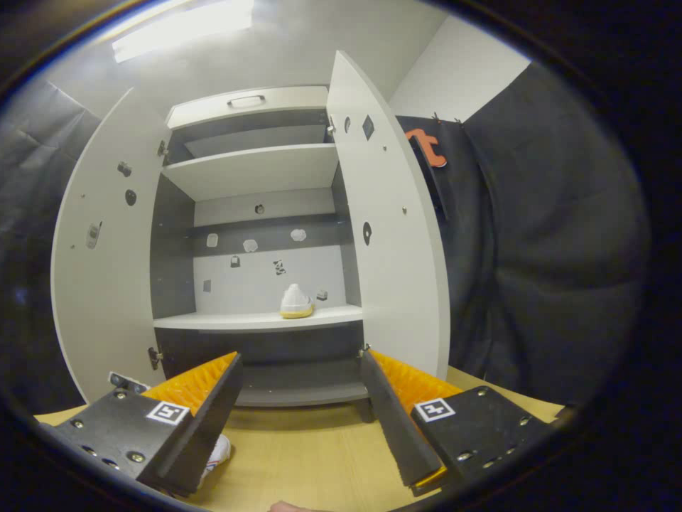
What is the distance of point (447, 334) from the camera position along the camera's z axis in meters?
0.199

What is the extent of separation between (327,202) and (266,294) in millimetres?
411

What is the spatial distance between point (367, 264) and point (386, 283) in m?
0.084

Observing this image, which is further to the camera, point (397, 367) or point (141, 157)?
point (141, 157)

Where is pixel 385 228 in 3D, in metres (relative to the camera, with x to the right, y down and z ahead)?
(0.064, -0.044, 0.317)

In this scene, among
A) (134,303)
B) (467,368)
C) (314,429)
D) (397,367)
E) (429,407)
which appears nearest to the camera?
(429,407)

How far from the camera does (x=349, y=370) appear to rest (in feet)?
1.705

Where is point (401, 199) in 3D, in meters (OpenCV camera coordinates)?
(0.074, -0.076, 0.260)

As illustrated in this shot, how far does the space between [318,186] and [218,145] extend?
0.394 metres

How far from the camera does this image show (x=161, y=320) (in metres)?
0.372

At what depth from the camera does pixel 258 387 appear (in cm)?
41.5

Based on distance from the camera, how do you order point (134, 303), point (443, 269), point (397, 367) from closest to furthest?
1. point (397, 367)
2. point (443, 269)
3. point (134, 303)

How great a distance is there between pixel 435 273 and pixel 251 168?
0.574 metres

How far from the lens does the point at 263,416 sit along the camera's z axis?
0.422 metres

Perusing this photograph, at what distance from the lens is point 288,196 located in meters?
0.749

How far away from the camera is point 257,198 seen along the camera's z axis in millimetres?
728

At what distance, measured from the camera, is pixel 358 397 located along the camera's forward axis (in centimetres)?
38.1

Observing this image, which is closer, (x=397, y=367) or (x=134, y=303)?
(x=397, y=367)

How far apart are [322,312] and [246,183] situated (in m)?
0.505

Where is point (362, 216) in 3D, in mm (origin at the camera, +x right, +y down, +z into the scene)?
(41, -81, 407)

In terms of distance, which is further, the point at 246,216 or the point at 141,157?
the point at 246,216

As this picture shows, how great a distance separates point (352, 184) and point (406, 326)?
1.058 ft

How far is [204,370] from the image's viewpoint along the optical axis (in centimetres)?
9.8
